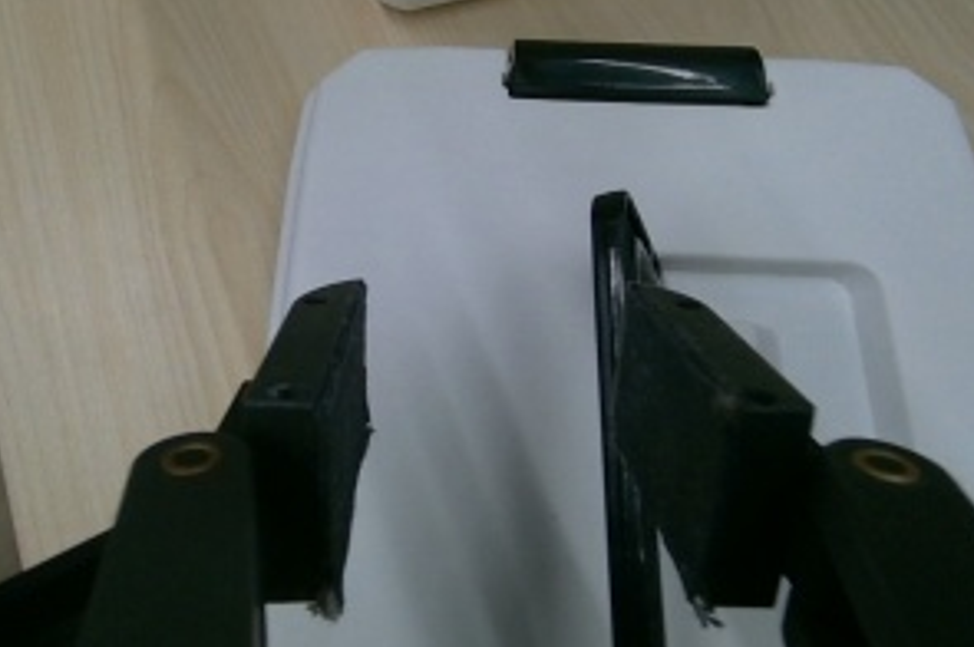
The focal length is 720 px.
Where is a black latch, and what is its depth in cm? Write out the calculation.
Position in the image: (638, 70)
Edges: (510, 69), (764, 77)
Span in pixels = √((764 - 510)² + (77 - 69)²) = 254 px
Actual span ≈ 6.6 cm
Depth = focal length × actual span / span in pixels = 720 × 6.6 / 254 = 18.7 cm
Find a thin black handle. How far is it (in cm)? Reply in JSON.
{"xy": [615, 239], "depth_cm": 11.8}
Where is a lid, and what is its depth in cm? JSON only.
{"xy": [467, 219], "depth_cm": 17.5}
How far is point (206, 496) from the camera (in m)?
0.065
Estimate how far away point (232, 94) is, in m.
0.222
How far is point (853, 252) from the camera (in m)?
0.171
